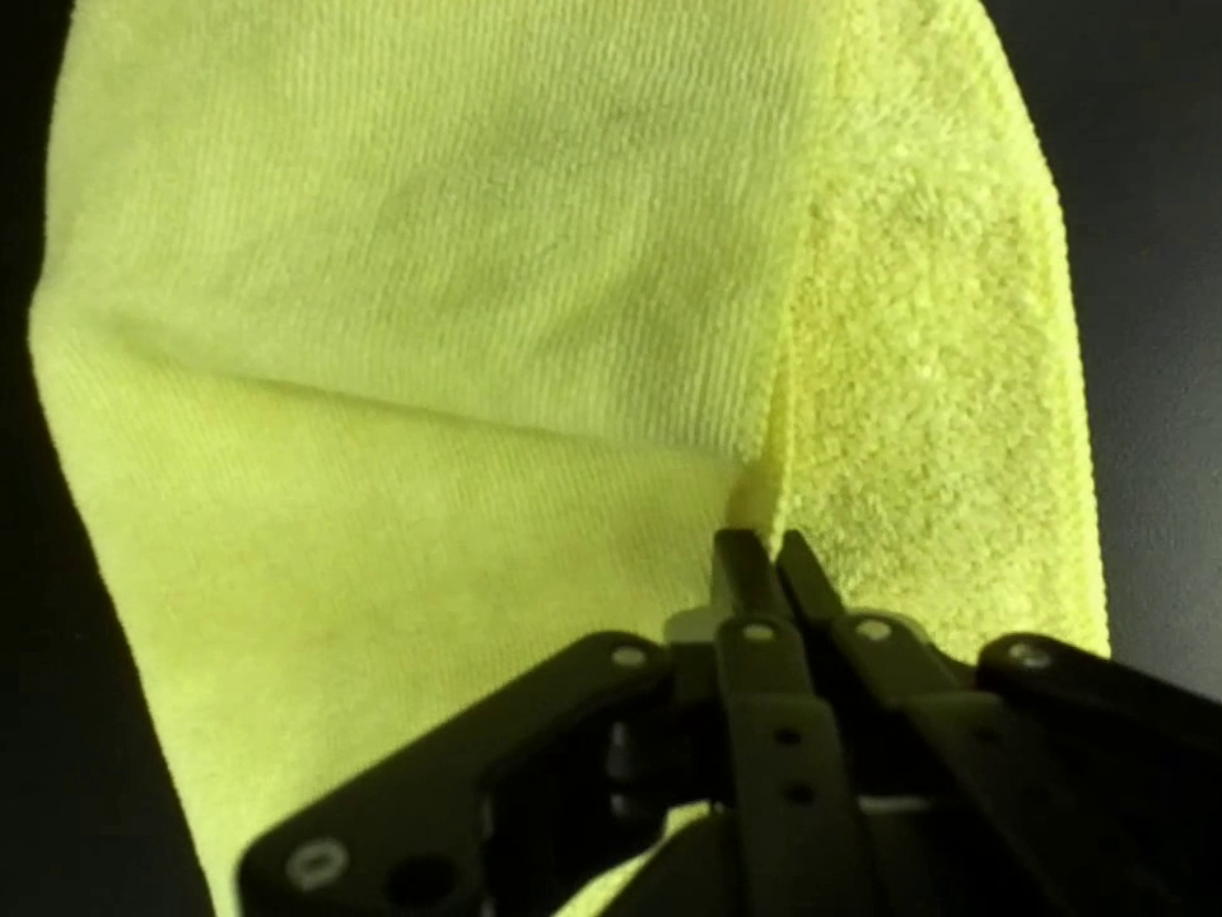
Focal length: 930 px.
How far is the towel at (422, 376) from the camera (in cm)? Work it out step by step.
Real size: about 18.6 cm
Endpoints: (69, 483), (1051, 187)
Size in the image = sqrt((1051 - 69)^2 + (483 - 187)^2) = 1026 px
Distance from the camera = focal length * real size / size in the image = 930 * 18.6 / 1026 = 16.9 cm
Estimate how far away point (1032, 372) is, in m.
0.154
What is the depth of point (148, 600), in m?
0.191
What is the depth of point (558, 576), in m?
0.175
